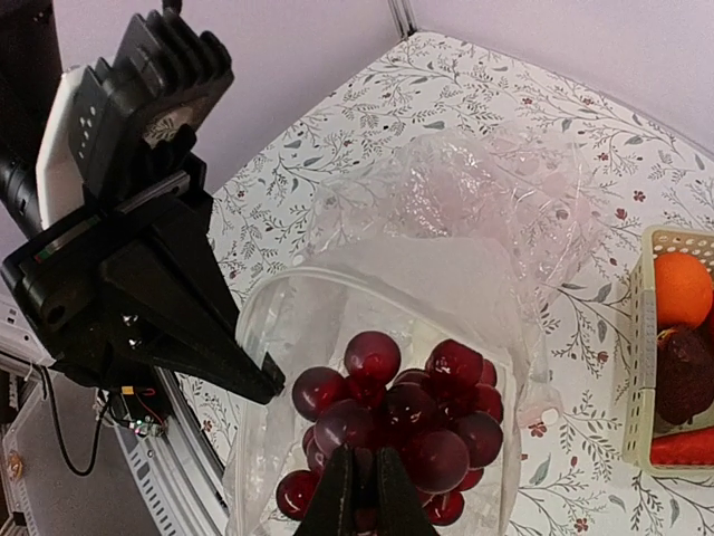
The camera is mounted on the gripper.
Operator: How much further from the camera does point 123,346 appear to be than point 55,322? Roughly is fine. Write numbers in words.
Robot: four centimetres
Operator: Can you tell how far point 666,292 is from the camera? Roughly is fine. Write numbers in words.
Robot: twenty-five centimetres
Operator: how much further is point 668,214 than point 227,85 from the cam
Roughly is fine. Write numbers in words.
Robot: twenty-five centimetres
